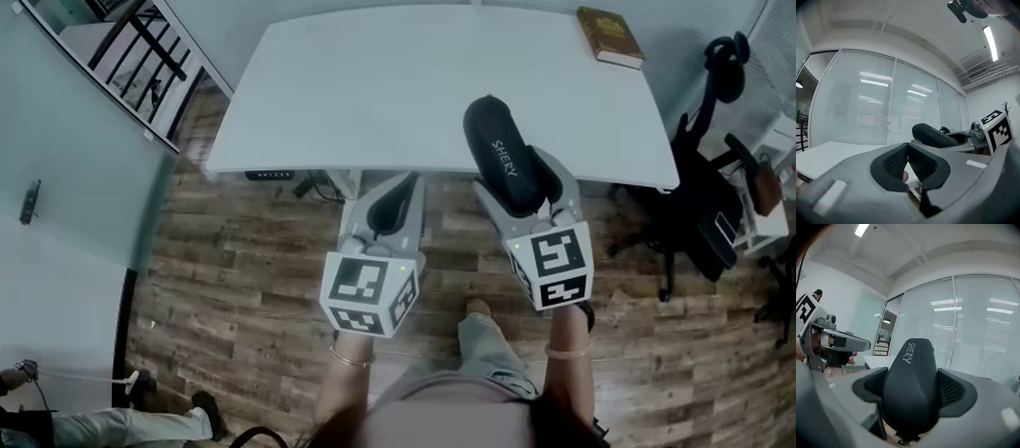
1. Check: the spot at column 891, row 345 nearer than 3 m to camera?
yep
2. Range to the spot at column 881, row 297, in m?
1.95
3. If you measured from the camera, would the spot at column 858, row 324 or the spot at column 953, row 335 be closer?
spot at column 953, row 335
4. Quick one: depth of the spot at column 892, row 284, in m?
2.19
